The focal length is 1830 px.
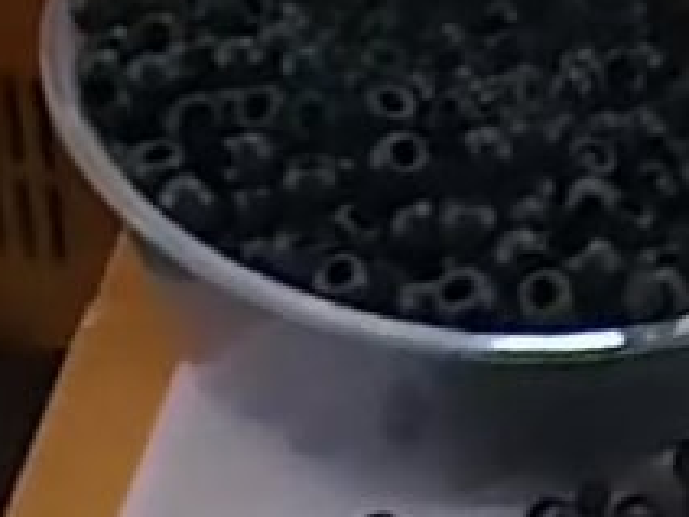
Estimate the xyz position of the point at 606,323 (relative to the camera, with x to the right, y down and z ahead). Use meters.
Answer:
(0.064, 0.016, 0.447)

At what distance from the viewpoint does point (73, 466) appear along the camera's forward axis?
0.53 m

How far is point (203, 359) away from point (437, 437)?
3.05 inches

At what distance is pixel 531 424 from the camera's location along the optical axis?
537 millimetres

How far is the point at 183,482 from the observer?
0.52 m

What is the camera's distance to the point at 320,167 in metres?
0.48

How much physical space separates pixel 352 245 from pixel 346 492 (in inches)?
3.45

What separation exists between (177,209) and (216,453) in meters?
0.09

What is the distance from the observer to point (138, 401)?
1.799ft

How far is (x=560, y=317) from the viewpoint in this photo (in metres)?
0.45

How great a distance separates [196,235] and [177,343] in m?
0.10

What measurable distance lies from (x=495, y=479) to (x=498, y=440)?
0.043 feet

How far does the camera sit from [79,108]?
0.50m

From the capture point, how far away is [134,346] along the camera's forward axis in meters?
0.57

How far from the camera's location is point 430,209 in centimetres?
47.1

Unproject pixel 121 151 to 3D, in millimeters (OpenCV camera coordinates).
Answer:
(-59, -28, 488)

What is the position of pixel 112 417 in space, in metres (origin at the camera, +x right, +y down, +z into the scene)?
(-0.069, 0.047, 0.544)

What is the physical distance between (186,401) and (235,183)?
90mm
